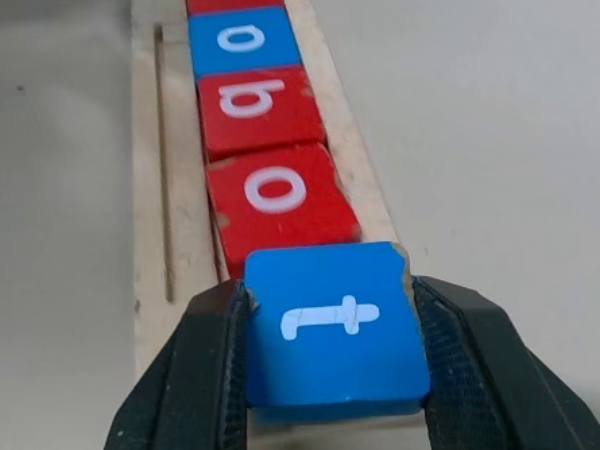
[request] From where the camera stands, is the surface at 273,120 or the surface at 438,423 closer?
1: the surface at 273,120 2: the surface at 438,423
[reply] 2
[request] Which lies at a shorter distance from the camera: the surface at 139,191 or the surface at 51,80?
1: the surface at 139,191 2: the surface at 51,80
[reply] 1
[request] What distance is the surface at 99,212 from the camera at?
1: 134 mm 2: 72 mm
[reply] 1
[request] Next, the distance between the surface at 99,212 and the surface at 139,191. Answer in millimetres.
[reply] 13 mm
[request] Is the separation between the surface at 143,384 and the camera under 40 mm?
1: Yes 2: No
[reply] 2
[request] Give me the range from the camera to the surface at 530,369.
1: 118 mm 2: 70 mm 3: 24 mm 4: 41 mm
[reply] 2
